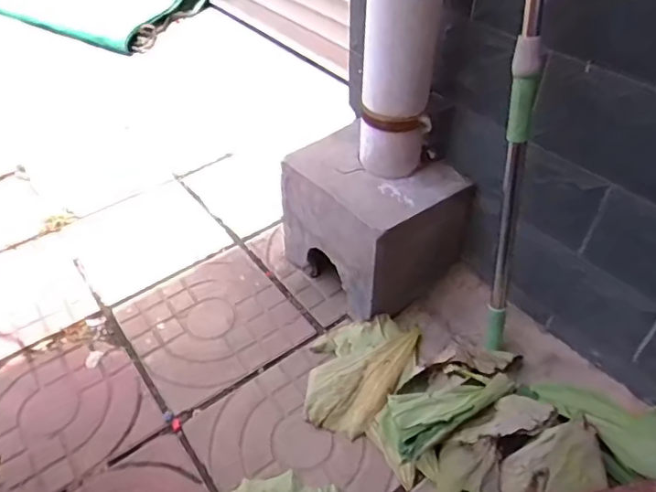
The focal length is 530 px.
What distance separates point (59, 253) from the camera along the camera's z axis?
3.611 feet

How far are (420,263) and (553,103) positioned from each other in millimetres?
306

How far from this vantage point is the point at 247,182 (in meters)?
1.193

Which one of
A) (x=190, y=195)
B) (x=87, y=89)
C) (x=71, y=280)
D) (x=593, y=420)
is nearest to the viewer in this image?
(x=593, y=420)

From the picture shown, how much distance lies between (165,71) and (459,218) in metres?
1.127

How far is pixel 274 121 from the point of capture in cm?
130.4

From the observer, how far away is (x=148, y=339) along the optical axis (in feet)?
3.103

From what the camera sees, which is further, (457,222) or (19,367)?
(19,367)

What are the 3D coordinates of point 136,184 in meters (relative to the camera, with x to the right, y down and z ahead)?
(-0.456, -0.147, 1.255)

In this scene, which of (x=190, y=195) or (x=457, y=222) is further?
(x=190, y=195)

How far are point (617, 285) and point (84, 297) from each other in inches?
36.13

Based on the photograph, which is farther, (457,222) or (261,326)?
(261,326)

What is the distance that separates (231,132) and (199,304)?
522 millimetres

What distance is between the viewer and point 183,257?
108.6 cm

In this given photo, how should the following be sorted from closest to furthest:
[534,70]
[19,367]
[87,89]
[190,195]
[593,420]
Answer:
[534,70] → [593,420] → [19,367] → [190,195] → [87,89]

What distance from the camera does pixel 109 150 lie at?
134.1 centimetres

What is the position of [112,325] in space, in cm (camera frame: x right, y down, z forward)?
(-40.3, 14.8, 98.0)

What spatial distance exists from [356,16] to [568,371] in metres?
0.665

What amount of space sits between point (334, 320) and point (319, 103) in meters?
0.571

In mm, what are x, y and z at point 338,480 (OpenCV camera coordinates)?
(14, 340, 770)

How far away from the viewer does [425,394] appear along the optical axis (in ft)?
2.624

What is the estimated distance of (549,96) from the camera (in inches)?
28.20

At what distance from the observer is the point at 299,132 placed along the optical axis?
1.239 meters
